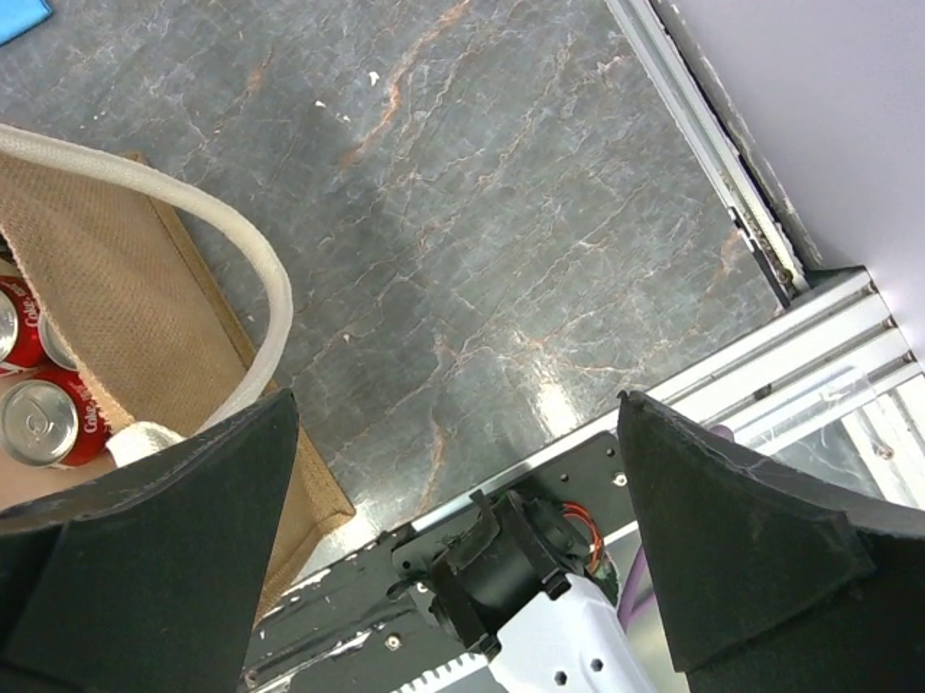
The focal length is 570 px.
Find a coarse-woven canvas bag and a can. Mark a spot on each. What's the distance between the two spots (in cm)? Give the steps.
Coarse-woven canvas bag: pixel (110, 263), depth ≈ 28.1 cm
Can: pixel (52, 426), depth ≈ 33.8 cm
Difference across the image ≈ 11.5 cm
Depth difference = 33.8 - 28.1 = 5.7 cm
Straight-line distance = √(difference across the image² + depth difference²) = √(11.5² + 5.7²) = 12.8 cm
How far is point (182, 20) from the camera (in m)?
0.45
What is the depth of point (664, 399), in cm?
43.4
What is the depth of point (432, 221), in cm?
43.8
